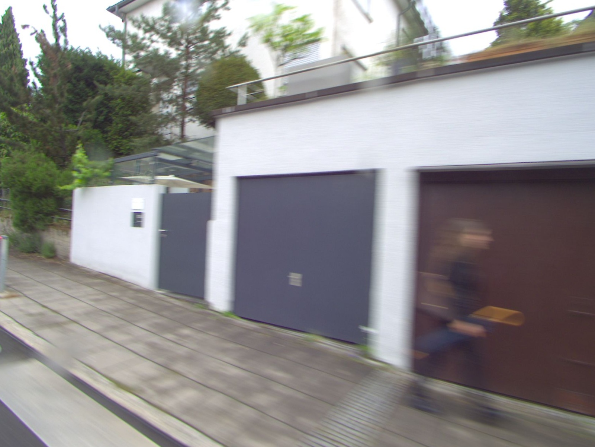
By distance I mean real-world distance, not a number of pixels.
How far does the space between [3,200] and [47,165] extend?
121 inches

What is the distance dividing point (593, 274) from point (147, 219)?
6282mm

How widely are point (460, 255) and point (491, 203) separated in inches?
43.2

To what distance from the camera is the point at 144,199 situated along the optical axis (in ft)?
21.8

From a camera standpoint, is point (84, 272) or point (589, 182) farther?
point (84, 272)

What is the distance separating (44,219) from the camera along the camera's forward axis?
28.1 feet

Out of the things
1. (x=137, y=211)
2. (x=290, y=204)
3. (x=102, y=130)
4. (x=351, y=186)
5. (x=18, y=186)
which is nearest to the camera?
(x=351, y=186)

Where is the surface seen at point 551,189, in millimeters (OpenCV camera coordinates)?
(2429, -315, 3657)

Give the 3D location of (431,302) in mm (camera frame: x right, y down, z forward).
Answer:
(1107, 628, 3078)

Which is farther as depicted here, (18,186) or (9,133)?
(9,133)

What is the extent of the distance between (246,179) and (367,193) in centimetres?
195

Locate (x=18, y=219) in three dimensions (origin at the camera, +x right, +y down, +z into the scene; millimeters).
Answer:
(-6746, -101, 8520)

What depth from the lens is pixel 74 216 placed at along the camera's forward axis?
803cm

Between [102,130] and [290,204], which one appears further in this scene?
[102,130]

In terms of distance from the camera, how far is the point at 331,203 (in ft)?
15.4

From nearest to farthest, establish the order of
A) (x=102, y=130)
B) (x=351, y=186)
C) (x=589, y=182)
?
(x=589, y=182) < (x=351, y=186) < (x=102, y=130)

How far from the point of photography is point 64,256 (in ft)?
27.0

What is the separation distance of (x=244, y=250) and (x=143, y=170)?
379 cm

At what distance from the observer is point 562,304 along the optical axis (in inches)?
140

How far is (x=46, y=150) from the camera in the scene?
29.9 feet

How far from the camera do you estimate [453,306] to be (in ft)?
9.90

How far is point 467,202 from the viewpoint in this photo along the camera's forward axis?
400 cm

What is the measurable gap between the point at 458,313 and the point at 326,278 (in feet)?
6.43
